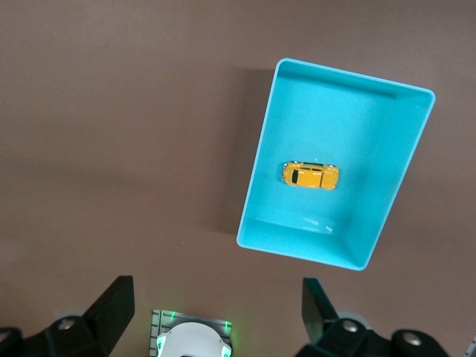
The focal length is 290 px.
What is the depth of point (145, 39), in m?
0.51
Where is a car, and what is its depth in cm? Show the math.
Position in the image: (310, 175)
Opposite edges: (282, 172), (338, 178)
Apparent span = √((338 - 282)² + (178 - 172)²) = 56 px
Physical span ≈ 10.5 cm
Distance = focal length · physical span / apparent span = 290 · 10.5 / 56 = 54.4 cm
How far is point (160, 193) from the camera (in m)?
0.60
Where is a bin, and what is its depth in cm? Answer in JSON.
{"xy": [372, 245], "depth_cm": 49.7}
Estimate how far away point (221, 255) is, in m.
0.64
